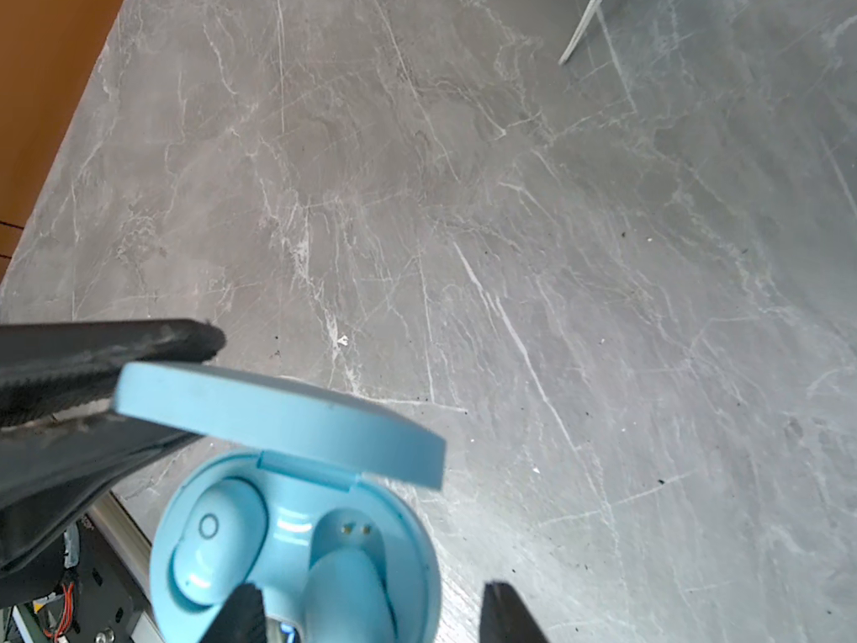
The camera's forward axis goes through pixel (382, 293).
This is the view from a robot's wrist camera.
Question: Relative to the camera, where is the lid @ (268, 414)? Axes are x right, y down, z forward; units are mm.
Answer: (-15, 17, 81)

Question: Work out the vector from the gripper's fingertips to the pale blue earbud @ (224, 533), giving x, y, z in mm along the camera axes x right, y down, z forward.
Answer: (-26, -8, 10)

